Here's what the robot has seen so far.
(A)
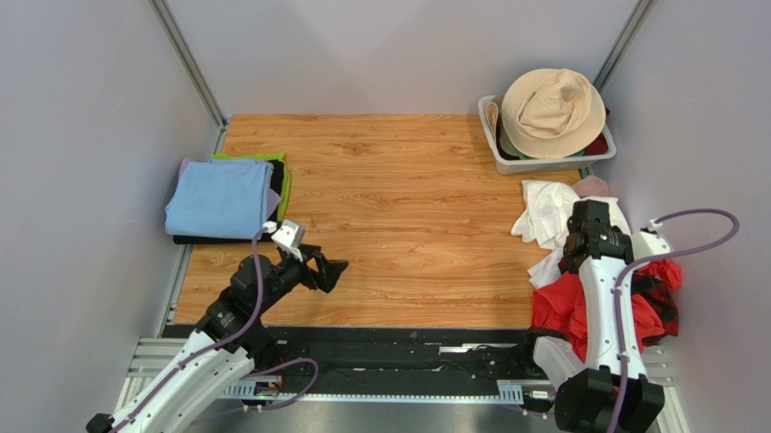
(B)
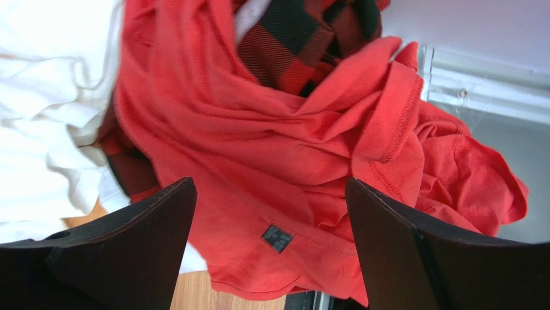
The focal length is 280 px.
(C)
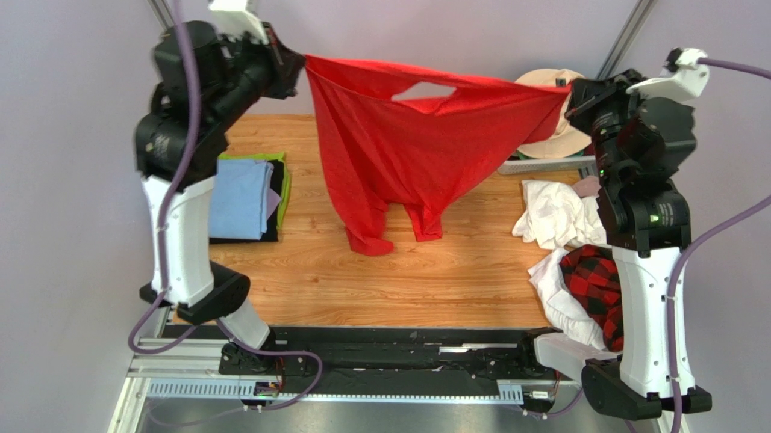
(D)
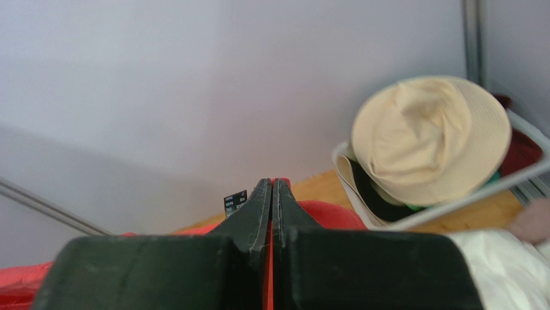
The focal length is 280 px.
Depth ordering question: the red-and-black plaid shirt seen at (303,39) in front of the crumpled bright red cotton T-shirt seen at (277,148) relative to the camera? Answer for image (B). yes
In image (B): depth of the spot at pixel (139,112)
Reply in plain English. The picture puts the spot at pixel (139,112) at a depth of 18.0 cm.
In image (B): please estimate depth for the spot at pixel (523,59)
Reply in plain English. By my estimate, the spot at pixel (523,59) is 32.2 cm from the camera.
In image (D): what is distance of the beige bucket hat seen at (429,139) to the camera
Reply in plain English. Along the camera's viewing axis, the beige bucket hat seen at (429,139) is 46.4 cm out.
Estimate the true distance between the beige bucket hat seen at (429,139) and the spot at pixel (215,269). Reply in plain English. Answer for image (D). The vector from the beige bucket hat seen at (429,139) to the spot at pixel (215,269) has a length of 51.1 cm.
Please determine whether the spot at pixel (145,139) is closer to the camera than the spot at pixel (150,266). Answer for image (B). no
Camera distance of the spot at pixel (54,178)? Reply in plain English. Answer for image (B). From the lens, the spot at pixel (54,178) is about 25.4 cm away.
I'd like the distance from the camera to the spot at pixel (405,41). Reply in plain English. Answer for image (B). The distance from the camera to the spot at pixel (405,41) is 31.8 cm.
